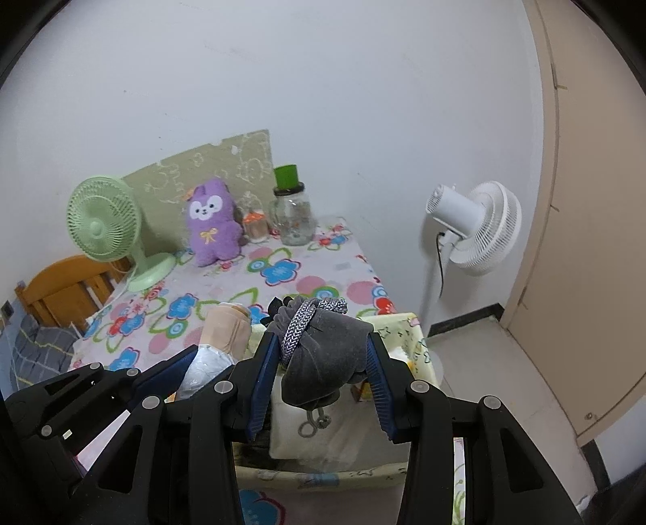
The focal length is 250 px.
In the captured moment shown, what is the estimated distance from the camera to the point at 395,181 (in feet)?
2.220

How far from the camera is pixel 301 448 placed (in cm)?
17.5

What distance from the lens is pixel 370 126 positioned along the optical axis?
0.577m

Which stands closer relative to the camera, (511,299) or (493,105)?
(493,105)

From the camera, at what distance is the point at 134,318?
1.426ft

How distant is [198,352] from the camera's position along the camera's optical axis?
0.123 m

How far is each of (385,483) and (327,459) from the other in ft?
0.208

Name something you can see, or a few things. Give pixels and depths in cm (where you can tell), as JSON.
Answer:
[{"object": "wooden chair", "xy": [60, 291]}, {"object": "purple plush", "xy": [212, 224], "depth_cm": 54.5}, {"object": "green desk fan", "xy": [107, 225]}, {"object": "white floor fan", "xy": [477, 230], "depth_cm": 57.1}, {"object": "small orange-lidded jar", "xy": [254, 225], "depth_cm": 60.2}, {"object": "green lid", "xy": [286, 177], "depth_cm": 50.3}]

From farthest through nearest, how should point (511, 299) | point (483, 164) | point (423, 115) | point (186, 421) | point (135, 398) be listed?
point (511, 299), point (483, 164), point (423, 115), point (135, 398), point (186, 421)

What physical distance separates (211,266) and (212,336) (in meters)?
0.484

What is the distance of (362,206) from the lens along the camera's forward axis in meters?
0.708

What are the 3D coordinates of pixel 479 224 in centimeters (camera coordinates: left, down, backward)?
(-42.6, -14.1, -56.3)

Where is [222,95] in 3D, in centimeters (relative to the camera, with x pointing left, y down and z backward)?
(25.0, -45.9, -47.0)

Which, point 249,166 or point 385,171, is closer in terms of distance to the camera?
point 249,166

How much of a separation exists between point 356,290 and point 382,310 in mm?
67

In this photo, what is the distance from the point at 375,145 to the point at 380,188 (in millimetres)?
129

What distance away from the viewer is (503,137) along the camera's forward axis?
607mm

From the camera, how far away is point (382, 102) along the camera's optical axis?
540 mm
